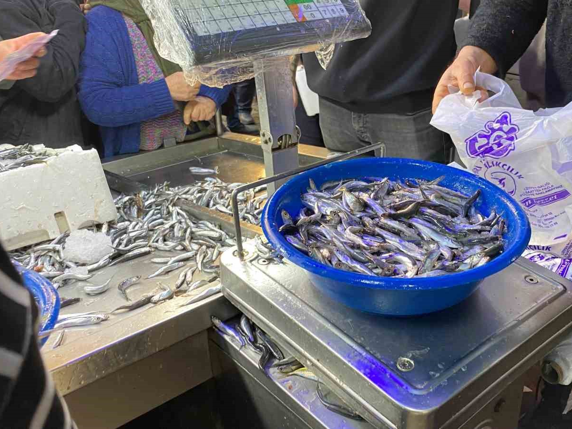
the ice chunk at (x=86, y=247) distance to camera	1045 millimeters
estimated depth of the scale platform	704 millimeters
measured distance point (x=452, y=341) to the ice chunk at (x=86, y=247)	729 millimeters
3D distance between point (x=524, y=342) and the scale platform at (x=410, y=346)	157 millimeters
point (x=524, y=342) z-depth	732 millimeters
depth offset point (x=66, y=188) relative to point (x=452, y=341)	359 millimeters
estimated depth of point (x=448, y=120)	958 millimeters
